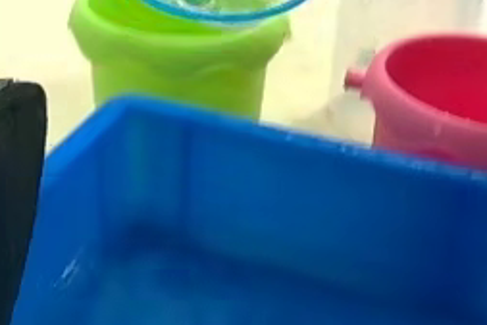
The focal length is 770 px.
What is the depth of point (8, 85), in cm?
8.7
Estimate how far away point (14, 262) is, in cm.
8.4
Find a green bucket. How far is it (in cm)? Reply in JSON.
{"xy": [143, 50], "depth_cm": 37.3}
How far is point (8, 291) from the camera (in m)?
0.08
